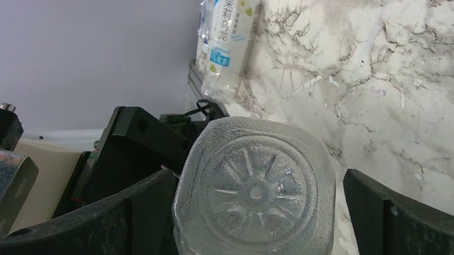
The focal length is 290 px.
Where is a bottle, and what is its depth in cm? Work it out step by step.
Pixel: (253, 208)
Opposite edges: (175, 198), (334, 206)
Apparent size = sqrt((334 - 175)**2 + (206 - 198)**2) = 159 px
True size ~ 6.2 cm
Depth = focal length * true size / apparent size = 290 * 6.2 / 159 = 11.3 cm
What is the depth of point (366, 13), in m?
0.263
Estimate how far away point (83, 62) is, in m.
0.662
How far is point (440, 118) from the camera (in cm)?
21.2
